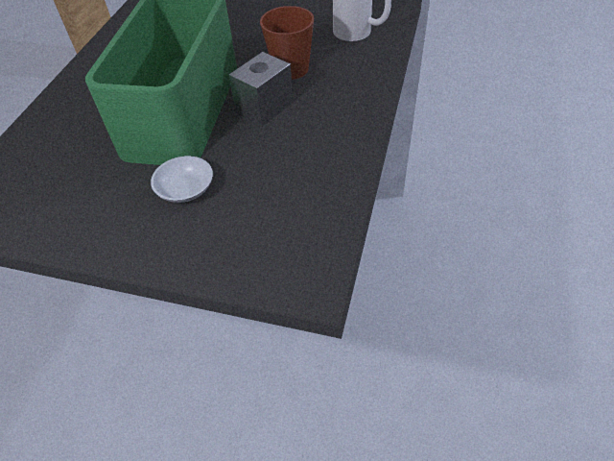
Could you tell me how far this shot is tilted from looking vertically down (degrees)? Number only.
39
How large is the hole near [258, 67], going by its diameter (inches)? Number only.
1.1
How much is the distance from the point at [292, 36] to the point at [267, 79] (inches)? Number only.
3.6
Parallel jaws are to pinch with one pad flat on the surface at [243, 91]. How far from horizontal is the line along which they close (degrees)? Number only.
0
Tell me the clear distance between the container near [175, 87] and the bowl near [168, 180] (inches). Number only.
0.2
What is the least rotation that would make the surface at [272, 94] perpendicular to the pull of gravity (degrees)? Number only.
90
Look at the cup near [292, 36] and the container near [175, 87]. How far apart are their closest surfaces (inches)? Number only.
1.9
